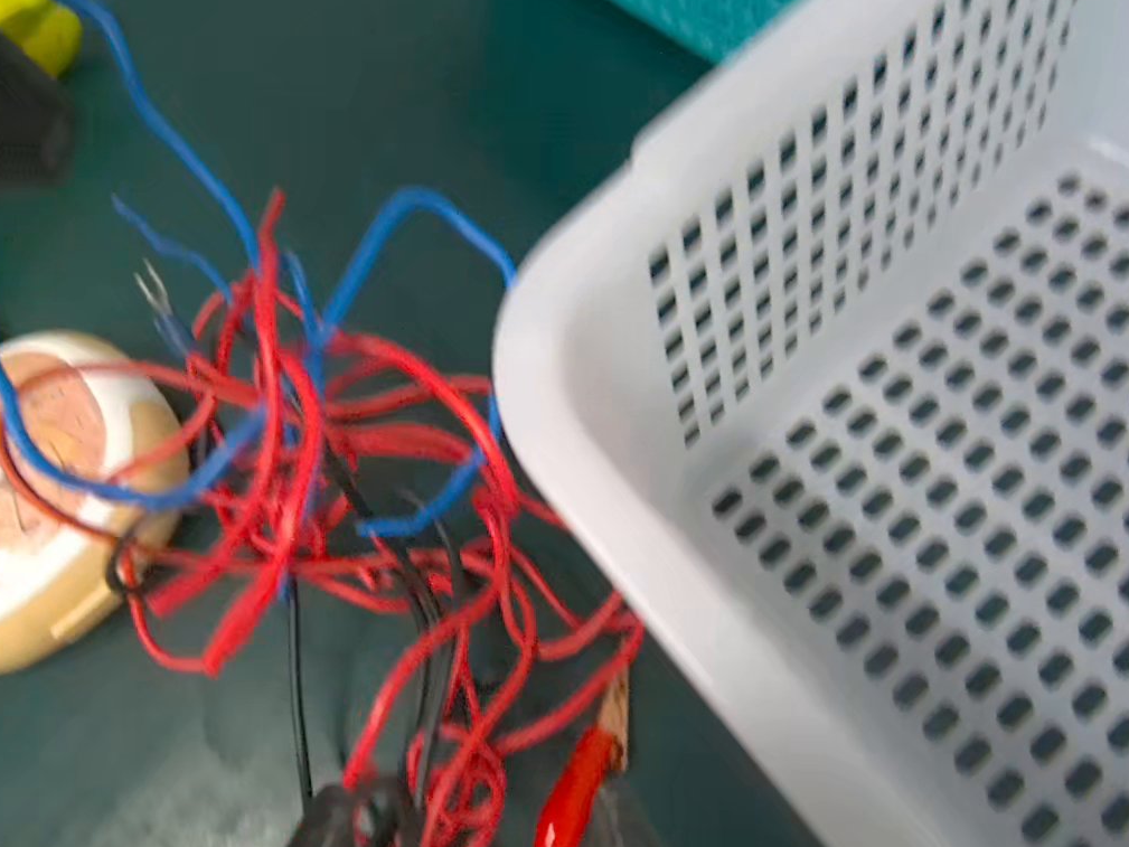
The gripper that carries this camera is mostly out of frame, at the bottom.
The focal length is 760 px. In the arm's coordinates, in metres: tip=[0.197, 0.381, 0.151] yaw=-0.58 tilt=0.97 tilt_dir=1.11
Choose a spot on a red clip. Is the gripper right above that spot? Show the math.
Red clip: pixel (568, 797)
Where the gripper would land: (547, 828)
Offset right in the image ~ 0.006 m
Offset up in the image ~ 0.007 m
Image right, in the arm's axes = (cos(yaw), sin(yaw)) = (cos(-0.58), sin(-0.58)) = (0.836, -0.548)
Image up, in the arm's axes = (-sin(yaw), cos(yaw)) = (0.548, 0.836)
Move = offset right * image right + offset up * image up = 0.006 * (0.836, -0.548) + 0.007 * (0.548, 0.836) = (0.009, 0.003) m
Target = tip + move = (0.197, 0.381) + (0.009, 0.003) = (0.206, 0.384) m
Distance to move = sqrt(0.009**2 + 0.003**2) = 0.009 m
Lined up (within 0.02 m)? 0.009 < 0.02, so yes
